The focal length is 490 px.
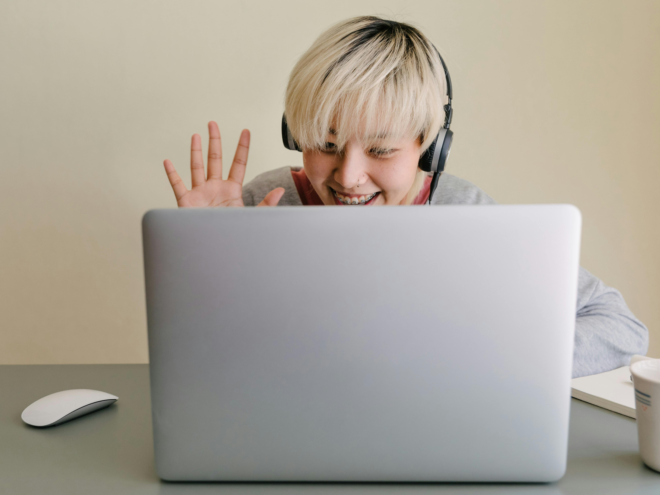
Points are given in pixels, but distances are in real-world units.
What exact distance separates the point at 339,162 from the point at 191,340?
640 mm

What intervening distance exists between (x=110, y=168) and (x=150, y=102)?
277 millimetres

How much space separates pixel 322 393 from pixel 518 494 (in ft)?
0.62

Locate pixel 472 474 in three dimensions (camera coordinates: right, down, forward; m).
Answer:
(0.12, 0.20, 0.42)

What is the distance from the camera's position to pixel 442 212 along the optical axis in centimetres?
40

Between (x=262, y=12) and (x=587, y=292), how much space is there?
1458 millimetres

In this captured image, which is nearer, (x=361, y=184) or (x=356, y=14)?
(x=361, y=184)

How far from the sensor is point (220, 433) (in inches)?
16.6

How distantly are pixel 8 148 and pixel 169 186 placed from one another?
57 cm

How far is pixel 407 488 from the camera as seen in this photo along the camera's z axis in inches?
16.7

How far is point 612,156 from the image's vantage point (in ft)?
6.16

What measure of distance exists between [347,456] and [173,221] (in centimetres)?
25

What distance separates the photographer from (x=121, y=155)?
5.77 ft

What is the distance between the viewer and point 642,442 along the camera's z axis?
45 centimetres

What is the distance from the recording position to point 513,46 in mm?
1817

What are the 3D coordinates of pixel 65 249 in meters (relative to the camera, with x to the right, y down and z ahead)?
(-0.96, 0.01, 1.78)

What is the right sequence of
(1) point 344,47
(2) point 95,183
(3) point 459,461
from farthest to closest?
(2) point 95,183, (1) point 344,47, (3) point 459,461

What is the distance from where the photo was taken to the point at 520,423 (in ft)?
1.34

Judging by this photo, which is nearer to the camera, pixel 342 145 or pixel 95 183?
pixel 342 145

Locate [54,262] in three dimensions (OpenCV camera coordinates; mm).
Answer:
(-996, 53, 1785)

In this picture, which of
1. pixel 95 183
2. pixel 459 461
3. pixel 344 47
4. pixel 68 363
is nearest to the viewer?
pixel 459 461

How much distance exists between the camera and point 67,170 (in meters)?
1.76
